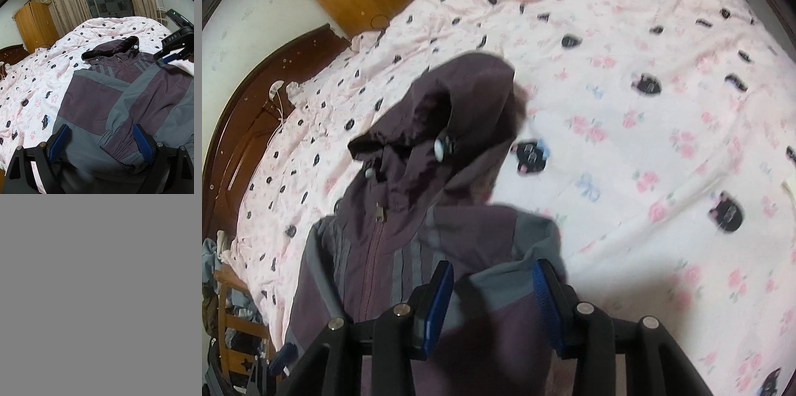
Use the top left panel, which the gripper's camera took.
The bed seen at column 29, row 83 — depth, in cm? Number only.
40.0

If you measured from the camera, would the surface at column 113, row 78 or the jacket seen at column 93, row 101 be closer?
jacket seen at column 93, row 101

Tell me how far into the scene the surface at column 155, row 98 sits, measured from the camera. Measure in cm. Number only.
13.0

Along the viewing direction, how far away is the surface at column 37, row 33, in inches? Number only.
40.4

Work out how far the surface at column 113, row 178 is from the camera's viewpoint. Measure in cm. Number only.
7.7

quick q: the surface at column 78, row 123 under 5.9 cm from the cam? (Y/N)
N

